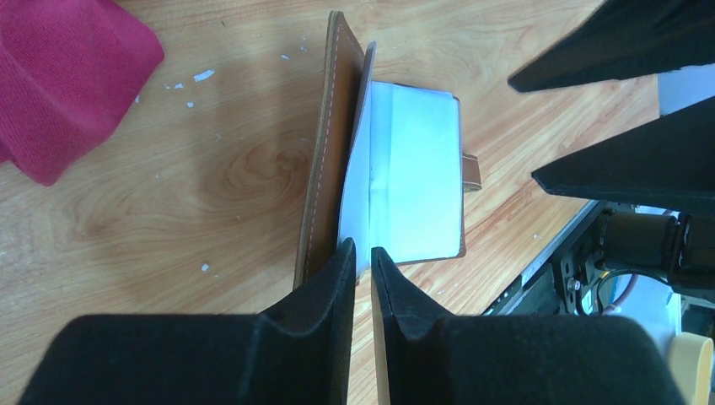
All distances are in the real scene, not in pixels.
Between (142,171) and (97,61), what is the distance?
4.2cm

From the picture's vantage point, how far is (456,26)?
0.776ft

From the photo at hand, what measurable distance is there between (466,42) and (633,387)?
0.827 ft

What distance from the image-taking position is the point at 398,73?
20.9 cm

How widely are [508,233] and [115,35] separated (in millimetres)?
277

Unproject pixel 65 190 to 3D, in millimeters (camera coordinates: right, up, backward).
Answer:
(-101, 5, -122)

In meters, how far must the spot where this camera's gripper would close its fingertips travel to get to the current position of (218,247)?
0.062

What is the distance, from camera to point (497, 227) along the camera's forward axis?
0.933 ft

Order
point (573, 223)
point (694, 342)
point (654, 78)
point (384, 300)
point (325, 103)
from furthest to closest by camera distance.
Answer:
point (694, 342) > point (654, 78) > point (573, 223) > point (325, 103) > point (384, 300)

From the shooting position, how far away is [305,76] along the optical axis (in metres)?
0.174

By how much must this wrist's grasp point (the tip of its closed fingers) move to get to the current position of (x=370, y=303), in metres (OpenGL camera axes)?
(0.004, -0.037, -0.060)

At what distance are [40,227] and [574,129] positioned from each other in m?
0.400

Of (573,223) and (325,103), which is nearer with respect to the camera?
(325,103)

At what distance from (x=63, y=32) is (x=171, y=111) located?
46mm

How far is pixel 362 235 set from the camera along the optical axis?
16.9cm

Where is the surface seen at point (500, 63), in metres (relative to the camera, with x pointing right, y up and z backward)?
(0.102, 0.106, -0.270)

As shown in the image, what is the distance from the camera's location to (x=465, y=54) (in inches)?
9.61

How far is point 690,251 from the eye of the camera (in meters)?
0.309

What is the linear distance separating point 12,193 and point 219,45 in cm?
8.8

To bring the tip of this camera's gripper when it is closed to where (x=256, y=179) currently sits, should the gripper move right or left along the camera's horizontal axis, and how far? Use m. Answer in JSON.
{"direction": "left", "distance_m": 0.047}

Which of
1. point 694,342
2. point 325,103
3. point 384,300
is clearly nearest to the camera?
point 384,300

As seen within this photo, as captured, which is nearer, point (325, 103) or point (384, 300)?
point (384, 300)

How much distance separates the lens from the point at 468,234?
26.2 centimetres

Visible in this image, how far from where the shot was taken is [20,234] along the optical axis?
0.382ft

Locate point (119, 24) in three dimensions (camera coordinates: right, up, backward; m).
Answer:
(-0.079, 0.059, -0.116)

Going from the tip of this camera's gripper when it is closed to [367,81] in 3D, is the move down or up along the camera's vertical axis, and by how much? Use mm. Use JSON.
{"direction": "up", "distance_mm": 65}

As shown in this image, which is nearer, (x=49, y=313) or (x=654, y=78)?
(x=49, y=313)
